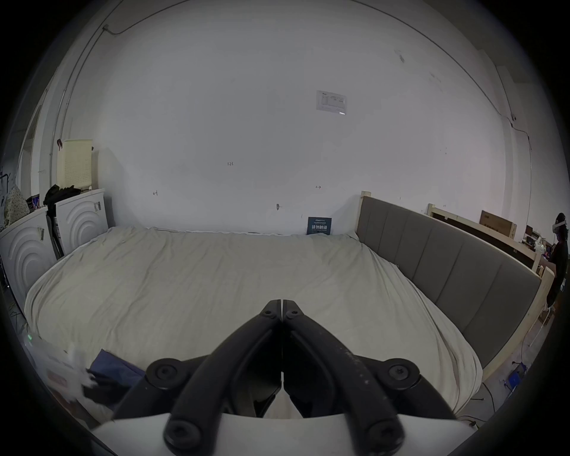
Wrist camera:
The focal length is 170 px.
### Is the spot at (398, 308) nearer than 20 cm to the camera or not? (Y/N)
N

### Is the spot at (408, 268) nearer than 40 cm to the camera or not? (Y/N)
N

### Is the spot at (213, 306) nearer than 90 cm to the camera or not? (Y/N)
Y

### Is the spot at (163, 207) nearer than 200 cm to the camera or not? (Y/N)
Y

### Is the spot at (317, 156) nearer than 200 cm to the camera or not? (Y/N)
Y

### Is the spot at (398, 310) nearer than 20 cm to the camera or not? (Y/N)
N

### How far back from the lens is the spot at (285, 111) in cm?
Its depth is about 94.9 cm.

### Measure how far the spot at (398, 308) and the spot at (163, 207) are from each other. Report lengths in cm.
They're about 152.1 cm apart.

